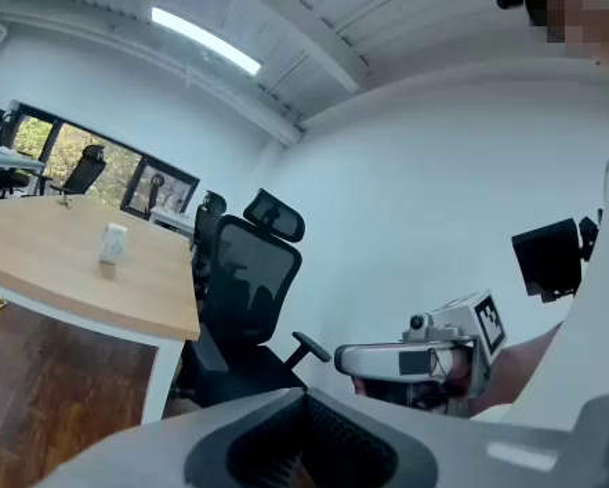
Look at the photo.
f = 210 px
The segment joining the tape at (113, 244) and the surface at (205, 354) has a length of 38 centimetres.
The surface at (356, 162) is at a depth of 154 centimetres.
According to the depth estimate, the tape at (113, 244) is 40 centimetres from the camera.
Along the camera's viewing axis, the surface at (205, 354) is 48 centimetres out.
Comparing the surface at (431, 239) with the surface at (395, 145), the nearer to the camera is the surface at (431, 239).
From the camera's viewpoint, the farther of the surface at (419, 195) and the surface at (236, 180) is the surface at (236, 180).
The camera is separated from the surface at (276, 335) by 136 centimetres.
